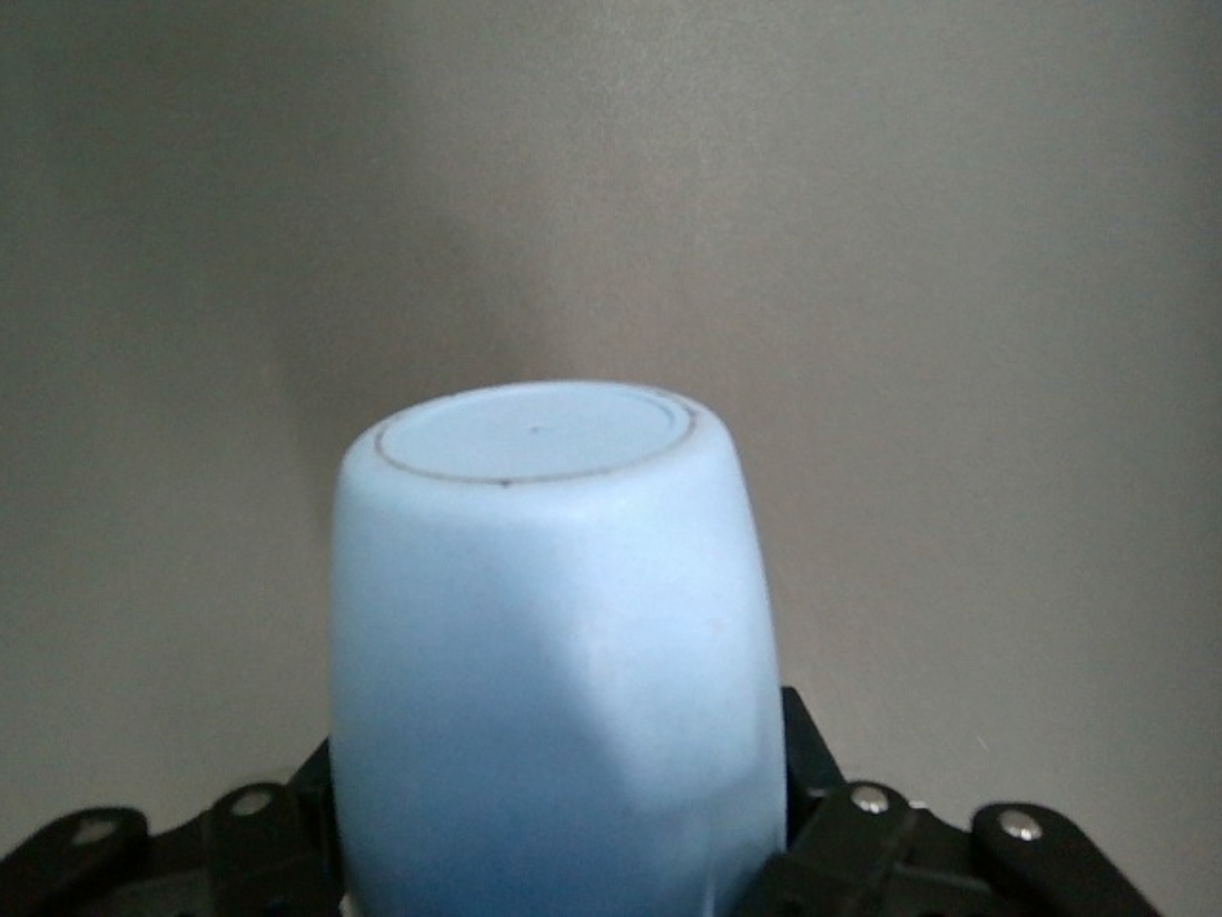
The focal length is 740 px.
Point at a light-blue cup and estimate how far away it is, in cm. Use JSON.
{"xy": [558, 744], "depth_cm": 10.6}
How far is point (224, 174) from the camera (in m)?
0.258
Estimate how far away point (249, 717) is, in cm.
26.8
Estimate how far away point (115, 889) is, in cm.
9.7
